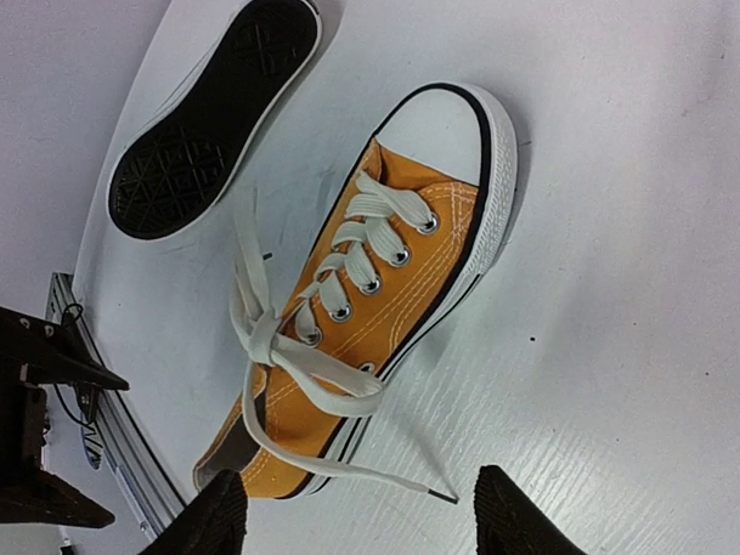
In camera coordinates, the spot at <280, 513> has a depth of 258 millimeters.
The camera sees the spot at <444, 242> at a depth of 168 millimeters.
How much farther the spot at <416, 362> is than the spot at <326, 414> from the camera: 37 millimeters.
The camera sees the spot at <645, 145> at a depth of 153 millimeters.
The camera sees the spot at <628, 101> at a depth of 158 millimeters.
The range from the camera to the spot at <35, 326> is 172 millimeters.
